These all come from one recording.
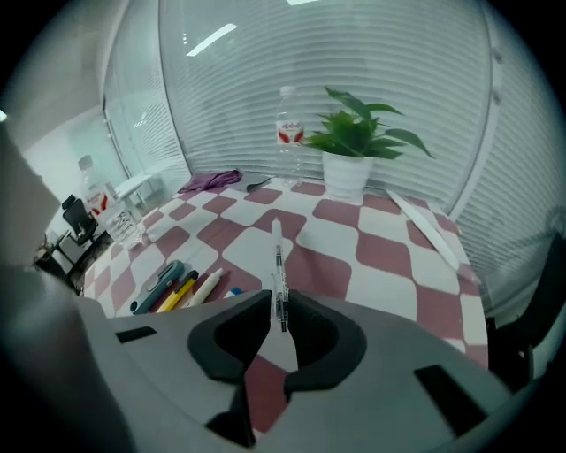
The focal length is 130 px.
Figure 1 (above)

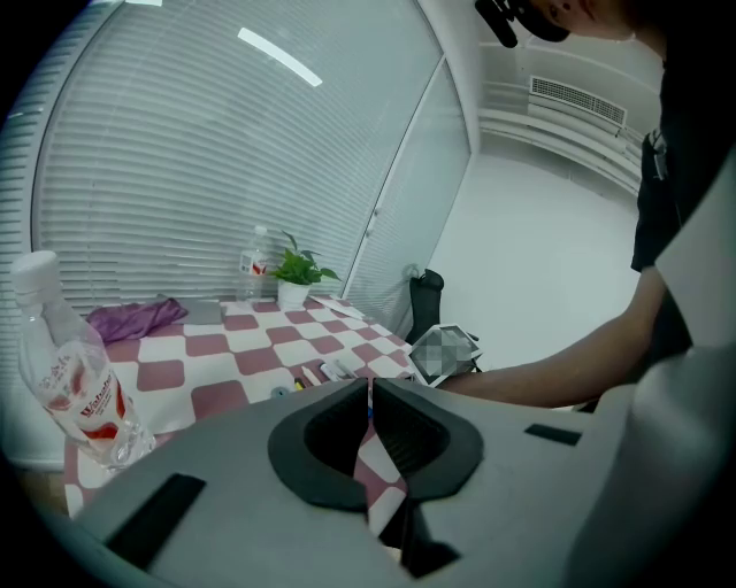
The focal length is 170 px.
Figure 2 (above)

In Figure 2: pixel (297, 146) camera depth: 16.1 inches.
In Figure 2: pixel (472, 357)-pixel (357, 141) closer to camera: Pixel (472, 357).
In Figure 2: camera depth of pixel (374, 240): 35.5 inches.
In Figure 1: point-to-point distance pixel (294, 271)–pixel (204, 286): 4.5 inches.
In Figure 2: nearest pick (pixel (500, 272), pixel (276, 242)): Pixel (276, 242).
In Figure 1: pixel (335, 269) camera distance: 6.1 inches.
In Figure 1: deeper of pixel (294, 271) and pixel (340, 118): Pixel (340, 118).
